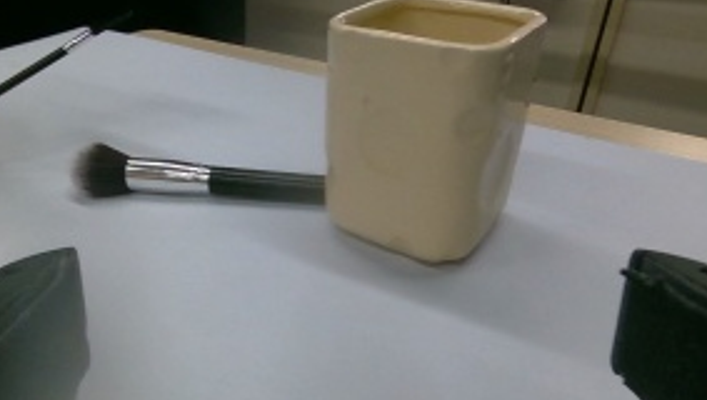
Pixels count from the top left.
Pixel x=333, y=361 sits 216 mm from the camera.
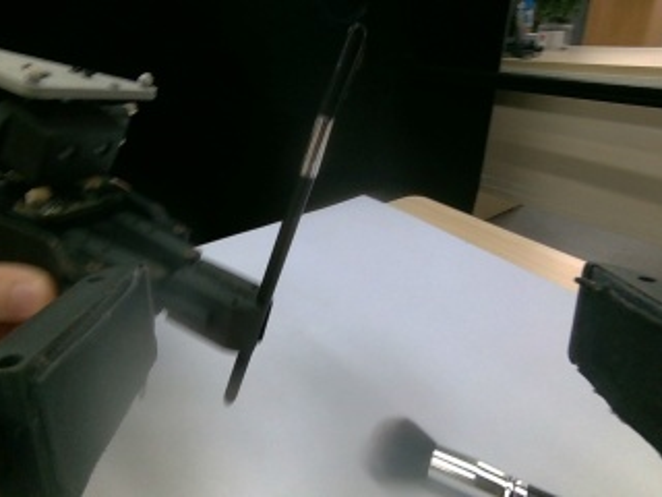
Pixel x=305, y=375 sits 341 mm from the camera.
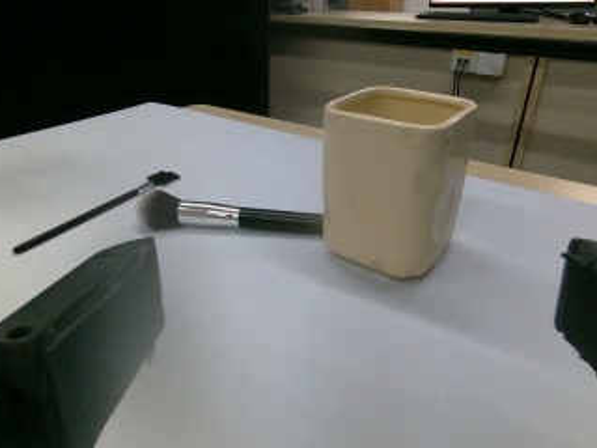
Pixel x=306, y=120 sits 1804 mm from the camera.
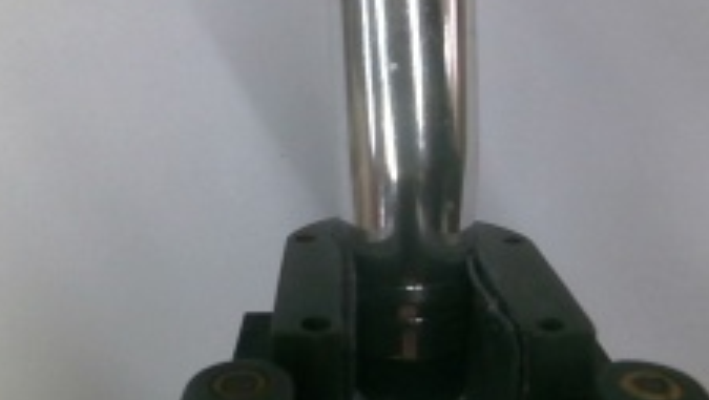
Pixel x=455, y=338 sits 82 mm from the camera.
